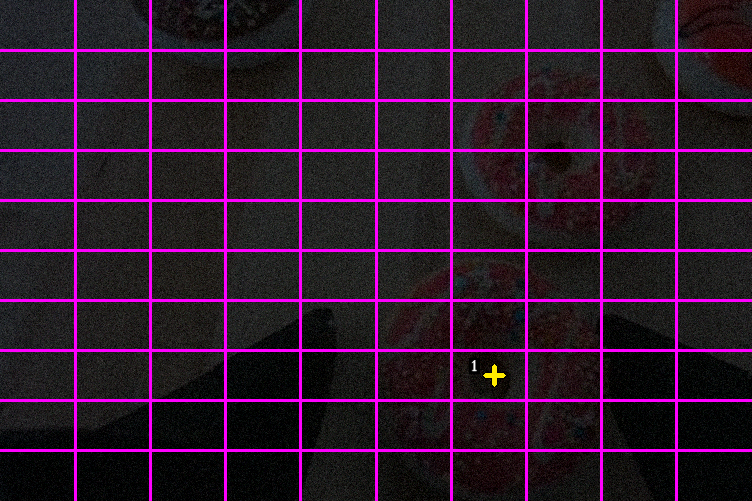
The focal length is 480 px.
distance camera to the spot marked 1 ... 4 in.
